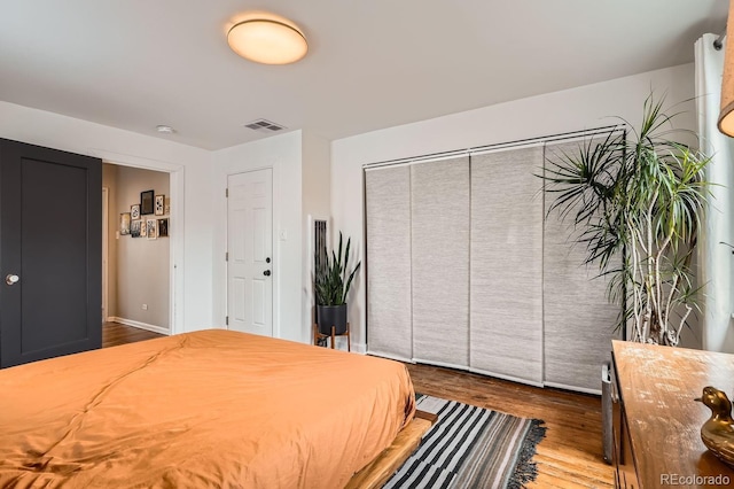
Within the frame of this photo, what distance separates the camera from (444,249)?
3.43m

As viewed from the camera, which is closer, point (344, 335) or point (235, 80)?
point (235, 80)

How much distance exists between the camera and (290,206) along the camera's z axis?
154 inches

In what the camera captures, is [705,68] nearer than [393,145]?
Yes

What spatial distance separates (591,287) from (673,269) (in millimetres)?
618

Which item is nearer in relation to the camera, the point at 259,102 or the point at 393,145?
the point at 259,102

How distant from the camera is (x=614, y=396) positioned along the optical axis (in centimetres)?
155

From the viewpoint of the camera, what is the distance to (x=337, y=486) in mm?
1209

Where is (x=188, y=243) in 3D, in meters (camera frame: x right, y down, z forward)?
(-2.21, -0.01, 4.43)

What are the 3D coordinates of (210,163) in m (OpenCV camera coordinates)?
(-2.05, -1.06, 4.69)

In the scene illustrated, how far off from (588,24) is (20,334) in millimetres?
4627

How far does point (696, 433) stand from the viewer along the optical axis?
74cm

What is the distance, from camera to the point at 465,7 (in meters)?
1.85

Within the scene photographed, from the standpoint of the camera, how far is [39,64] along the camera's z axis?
241cm

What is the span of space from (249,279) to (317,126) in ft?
6.42

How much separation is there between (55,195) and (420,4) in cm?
340

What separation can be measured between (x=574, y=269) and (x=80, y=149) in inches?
182

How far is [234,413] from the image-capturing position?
1.20 meters

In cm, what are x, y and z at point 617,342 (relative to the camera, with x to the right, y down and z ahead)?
(101, 39, 144)

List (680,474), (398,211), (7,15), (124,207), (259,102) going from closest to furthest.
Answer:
1. (680,474)
2. (7,15)
3. (259,102)
4. (398,211)
5. (124,207)

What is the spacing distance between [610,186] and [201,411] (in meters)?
2.75

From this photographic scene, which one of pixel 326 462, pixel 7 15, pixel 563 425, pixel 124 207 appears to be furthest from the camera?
pixel 124 207

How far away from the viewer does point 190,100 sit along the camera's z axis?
3.01m
